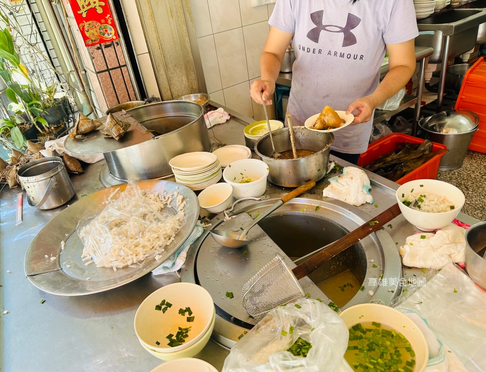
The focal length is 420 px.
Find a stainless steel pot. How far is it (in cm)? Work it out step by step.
Location: (166, 141)
Edges: (112, 175), (202, 110)
Apparent span = sqrt((202 - 112)^2 + (175 - 110)^2) = 111 px
Physical span ≈ 37.1 cm
Depth = focal length * physical span / apparent span = 420 * 37.1 / 111 = 140.4 cm
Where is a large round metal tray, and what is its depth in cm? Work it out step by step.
Location: (74, 246)
Edges: (27, 275), (197, 201)
Apparent span = sqrt((197 - 27)^2 + (275 - 201)^2) = 185 px
Physical span ≈ 47.7 cm
Depth = focal length * physical span / apparent span = 420 * 47.7 / 185 = 108.3 cm
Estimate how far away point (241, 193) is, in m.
1.241
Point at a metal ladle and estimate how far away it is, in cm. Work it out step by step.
Location: (242, 238)
Edges: (221, 244), (314, 182)
Apparent span = sqrt((314 - 221)^2 + (244 - 182)^2) = 112 px
Physical span ≈ 28.8 cm
Depth = focal length * physical span / apparent span = 420 * 28.8 / 112 = 108.0 cm
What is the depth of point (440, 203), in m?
1.029
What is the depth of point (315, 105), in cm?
159.5
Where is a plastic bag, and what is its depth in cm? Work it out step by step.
Location: (131, 227)
Edges: (82, 251), (185, 202)
Apparent span = sqrt((185 - 82)^2 + (251 - 202)^2) = 114 px
Physical span ≈ 30.0 cm
Depth = focal length * physical span / apparent span = 420 * 30.0 / 114 = 110.5 cm
